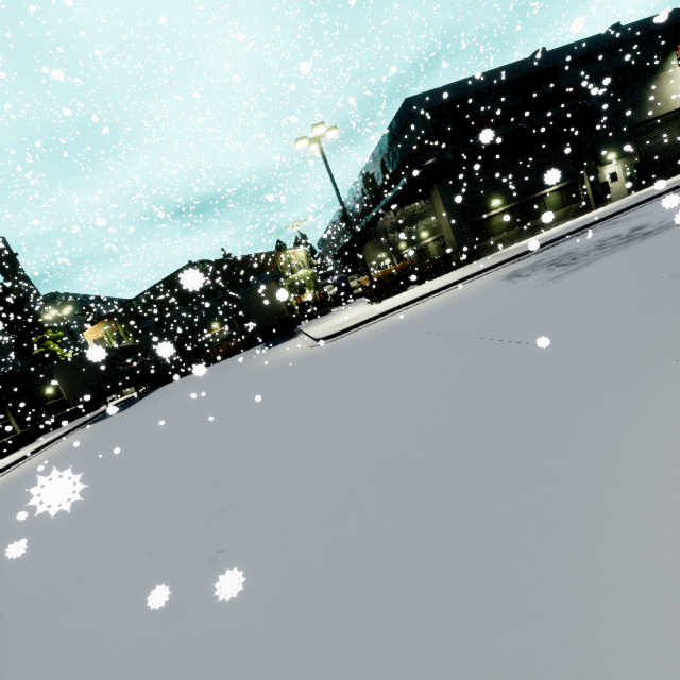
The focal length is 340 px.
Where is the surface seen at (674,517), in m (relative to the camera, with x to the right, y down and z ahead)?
(2.01, 1.07, 2.05)

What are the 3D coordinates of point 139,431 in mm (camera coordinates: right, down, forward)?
(-7106, 3261, 12062)

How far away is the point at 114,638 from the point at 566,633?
137 inches

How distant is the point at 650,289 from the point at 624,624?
6.15m

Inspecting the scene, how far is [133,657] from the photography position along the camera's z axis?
8.65 feet

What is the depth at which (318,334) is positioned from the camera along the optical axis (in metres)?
16.9

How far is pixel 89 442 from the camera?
47.0 ft

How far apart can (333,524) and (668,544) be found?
2394mm

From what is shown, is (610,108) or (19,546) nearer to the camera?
(19,546)

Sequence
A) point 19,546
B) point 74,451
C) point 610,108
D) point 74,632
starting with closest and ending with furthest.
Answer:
point 19,546 < point 74,632 < point 74,451 < point 610,108

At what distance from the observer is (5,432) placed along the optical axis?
20406mm

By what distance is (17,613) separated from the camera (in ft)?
12.8

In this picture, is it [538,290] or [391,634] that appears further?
[538,290]

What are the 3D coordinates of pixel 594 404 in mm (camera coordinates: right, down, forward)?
(2542, 642, 3396)

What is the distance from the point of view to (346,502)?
3.47 meters

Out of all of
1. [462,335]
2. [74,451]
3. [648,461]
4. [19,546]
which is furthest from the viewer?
[74,451]

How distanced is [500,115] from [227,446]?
87.1ft

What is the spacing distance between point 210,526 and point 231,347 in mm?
34724

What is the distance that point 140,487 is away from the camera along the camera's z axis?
639cm

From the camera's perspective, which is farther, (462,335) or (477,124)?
(477,124)

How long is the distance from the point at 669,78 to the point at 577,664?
3855cm

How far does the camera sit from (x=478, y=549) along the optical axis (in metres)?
2.37

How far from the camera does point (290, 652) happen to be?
2.18 m
